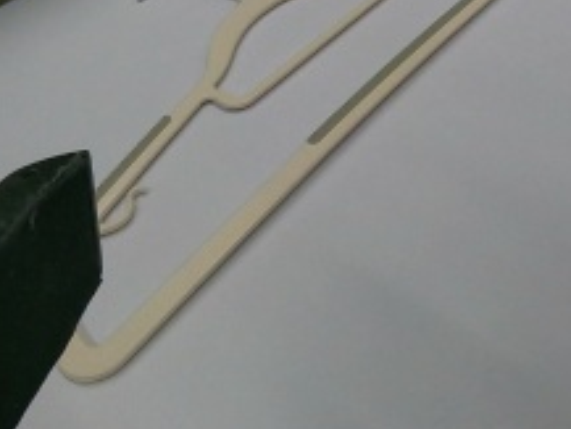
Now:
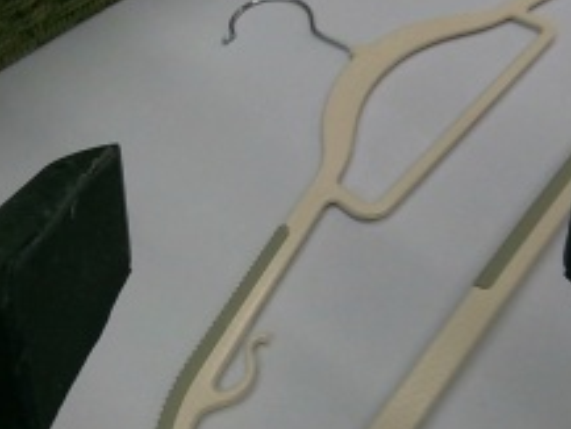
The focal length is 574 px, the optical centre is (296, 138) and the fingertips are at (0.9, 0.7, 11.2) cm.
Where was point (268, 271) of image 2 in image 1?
[151, 146]
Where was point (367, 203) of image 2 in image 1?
[235, 99]
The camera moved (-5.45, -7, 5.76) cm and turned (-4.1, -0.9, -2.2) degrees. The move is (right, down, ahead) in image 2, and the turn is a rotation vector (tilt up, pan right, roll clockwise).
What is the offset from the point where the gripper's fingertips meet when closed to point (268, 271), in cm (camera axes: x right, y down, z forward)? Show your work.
In image 1: (151, 146)
Lens distortion: small
Corrected for the turn = (151, 146) rotated by (4.1, 0.9, 2.2) degrees = (161, 100)
Disparity in y = 100 - 271 = -171 px
Pixels from centre = 100 - 138 = -38 px
Depth = (focal length * move down - pixels from centre * move ahead) / disparity = (574 * (-7) - (-38) * 5.76) / (-171) = (-4018 - (-218.88)) / (-171) = -3799.12 / (-171) = 22.2 cm
Right of the camera = (x - centre x) * depth / focal length = (268 - 296) * 22.2 / 574 = -1.1 cm
Down from the camera = (y - centre y) * depth / focal length = (271 - 138) * 22.2 / 574 = 5.1 cm
From the fingertips = (right, down, depth) - fingertips = (-1.1, 5.1, 22.2) - (0.9, 0.7, 11.2) = (-2.0, 4.4, 11.0) cm
Between the fingers? no
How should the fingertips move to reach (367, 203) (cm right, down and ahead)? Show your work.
In image 1: (235, 99)
Lens distortion: small
Corrected for the turn = (235, 99) rotated by (4.1, 0.9, 2.2) degrees = (246, 55)
Disparity in y = 55 - 203 = -148 px
Pixels from centre = 55 - 138 = -83 px
Depth = (focal length * move down - pixels from centre * move ahead) / disparity = (574 * (-7) - (-83) * 5.76) / (-148) = (-4018 - (-478.08)) / (-148) = -3539.92 / (-148) = 23.9 cm
Right of the camera = (x - centre x) * depth / focal length = (367 - 296) * 23.9 / 574 = 3.0 cm
Down from the camera = (y - centre y) * depth / focal length = (203 - 138) * 23.9 / 574 = 2.7 cm
From the fingertips = (right, down, depth) - fingertips = (3.0, 2.7, 23.9) - (0.9, 0.7, 11.2) = (2.1, 2.0, 12.7) cm
Between the fingers? no
